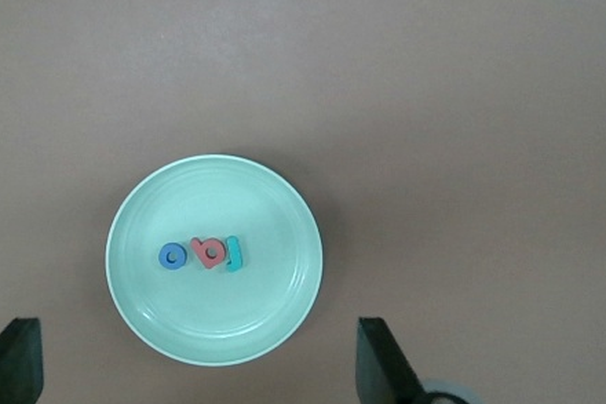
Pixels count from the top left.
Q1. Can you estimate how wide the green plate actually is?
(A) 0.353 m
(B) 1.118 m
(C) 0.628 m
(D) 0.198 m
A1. D

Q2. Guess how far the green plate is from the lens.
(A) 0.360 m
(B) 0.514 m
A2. B

